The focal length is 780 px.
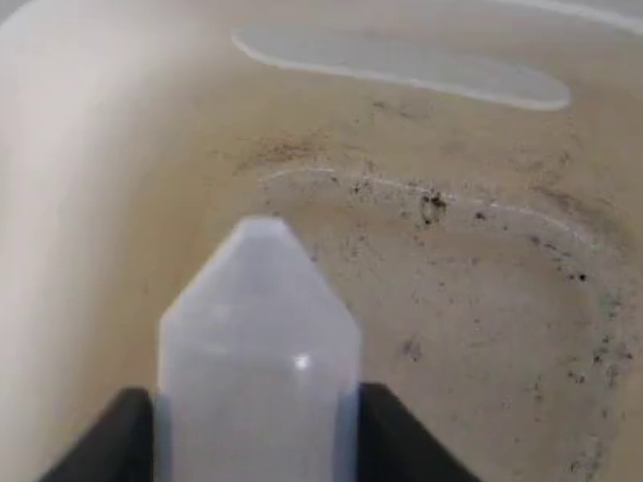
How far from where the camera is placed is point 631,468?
0.25 m

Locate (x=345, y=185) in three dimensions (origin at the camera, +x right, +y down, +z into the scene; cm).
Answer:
(0.8, -1.9, 27.8)

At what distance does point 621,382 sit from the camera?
25.4 cm

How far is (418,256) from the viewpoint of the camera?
27.4 cm

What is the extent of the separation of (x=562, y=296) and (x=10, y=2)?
25.5 cm

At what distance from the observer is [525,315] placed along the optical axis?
0.26 meters

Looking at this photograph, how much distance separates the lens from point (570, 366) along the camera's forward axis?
0.848 feet

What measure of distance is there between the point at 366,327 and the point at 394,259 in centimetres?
2.6

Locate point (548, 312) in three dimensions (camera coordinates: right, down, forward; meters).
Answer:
(0.072, 0.023, 0.262)

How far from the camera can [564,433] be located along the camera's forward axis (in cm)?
25.7

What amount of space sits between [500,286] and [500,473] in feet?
0.20

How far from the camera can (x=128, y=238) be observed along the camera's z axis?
0.23 m

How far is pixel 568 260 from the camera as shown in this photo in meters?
0.26

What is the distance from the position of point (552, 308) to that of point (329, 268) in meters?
0.07

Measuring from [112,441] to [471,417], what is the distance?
0.19 meters

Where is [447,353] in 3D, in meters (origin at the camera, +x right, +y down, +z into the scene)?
(0.042, 0.038, 0.267)

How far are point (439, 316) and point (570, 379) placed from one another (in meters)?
0.04

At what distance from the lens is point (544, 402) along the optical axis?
0.849ft
